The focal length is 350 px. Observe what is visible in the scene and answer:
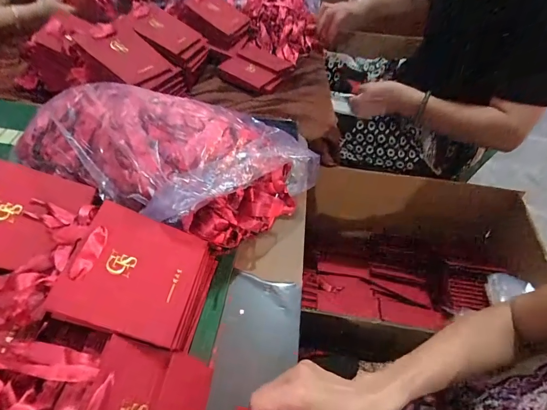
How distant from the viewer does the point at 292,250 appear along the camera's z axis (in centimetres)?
56.7

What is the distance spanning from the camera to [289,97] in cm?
81.1

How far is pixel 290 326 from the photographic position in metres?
0.492

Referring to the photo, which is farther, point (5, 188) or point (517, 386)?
point (5, 188)

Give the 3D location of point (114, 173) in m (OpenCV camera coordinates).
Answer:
(-0.231, -0.046, 0.503)

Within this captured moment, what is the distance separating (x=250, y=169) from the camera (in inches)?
18.48

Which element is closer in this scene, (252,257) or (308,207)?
(252,257)

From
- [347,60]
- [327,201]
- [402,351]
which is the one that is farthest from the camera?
[347,60]

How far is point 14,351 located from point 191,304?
0.184 metres

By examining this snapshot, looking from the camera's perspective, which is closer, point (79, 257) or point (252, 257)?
point (79, 257)

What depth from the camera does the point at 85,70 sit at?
684mm

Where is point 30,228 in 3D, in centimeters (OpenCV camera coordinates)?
(-31.4, 3.0, 44.7)

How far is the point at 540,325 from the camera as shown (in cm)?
37.3

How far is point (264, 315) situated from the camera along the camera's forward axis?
0.495m

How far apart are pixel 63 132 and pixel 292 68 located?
558 millimetres

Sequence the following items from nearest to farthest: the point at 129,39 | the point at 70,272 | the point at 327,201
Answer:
the point at 70,272
the point at 129,39
the point at 327,201

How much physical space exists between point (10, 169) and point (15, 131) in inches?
10.81

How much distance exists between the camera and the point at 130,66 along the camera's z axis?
27.90 inches

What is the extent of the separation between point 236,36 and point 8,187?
2.227 feet

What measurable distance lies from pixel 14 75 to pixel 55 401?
2.606ft

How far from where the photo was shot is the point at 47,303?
0.362 m

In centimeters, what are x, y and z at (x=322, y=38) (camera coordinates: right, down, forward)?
(16.1, -54.2, 112.7)

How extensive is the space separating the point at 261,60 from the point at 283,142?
420 mm
